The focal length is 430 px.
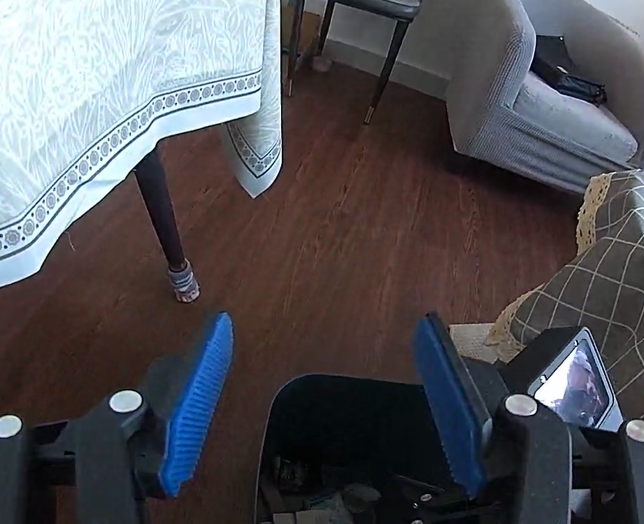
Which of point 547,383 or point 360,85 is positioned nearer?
point 547,383

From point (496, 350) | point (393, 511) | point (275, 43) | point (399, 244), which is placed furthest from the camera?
point (399, 244)

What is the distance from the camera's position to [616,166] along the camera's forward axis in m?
1.10

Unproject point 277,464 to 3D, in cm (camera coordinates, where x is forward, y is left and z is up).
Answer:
(60.8, 6.7, -31.3)

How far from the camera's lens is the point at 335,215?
3.466ft

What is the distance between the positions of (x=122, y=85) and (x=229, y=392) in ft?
1.78

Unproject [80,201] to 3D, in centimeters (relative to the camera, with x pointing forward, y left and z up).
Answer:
(28.7, 18.4, 4.2)

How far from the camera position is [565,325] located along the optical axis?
0.39 metres

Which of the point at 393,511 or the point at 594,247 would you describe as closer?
the point at 594,247

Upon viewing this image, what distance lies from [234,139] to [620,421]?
0.52 meters

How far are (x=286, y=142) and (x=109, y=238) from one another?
60.5 centimetres

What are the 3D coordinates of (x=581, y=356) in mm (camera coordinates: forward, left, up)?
(212, -148, -59)

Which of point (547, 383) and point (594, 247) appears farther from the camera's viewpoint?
point (594, 247)

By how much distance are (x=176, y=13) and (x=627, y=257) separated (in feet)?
1.51

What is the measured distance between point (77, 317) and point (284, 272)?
431 millimetres

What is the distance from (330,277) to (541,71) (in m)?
0.99

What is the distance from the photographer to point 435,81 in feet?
5.44

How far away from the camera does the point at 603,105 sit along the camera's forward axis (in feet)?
3.94

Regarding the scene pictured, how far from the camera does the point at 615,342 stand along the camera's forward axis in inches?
13.80

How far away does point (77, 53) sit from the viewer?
217 mm

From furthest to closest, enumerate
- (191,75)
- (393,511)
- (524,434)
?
1. (393,511)
2. (191,75)
3. (524,434)

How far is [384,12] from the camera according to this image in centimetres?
114.6

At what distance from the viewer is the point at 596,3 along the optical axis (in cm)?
123.2
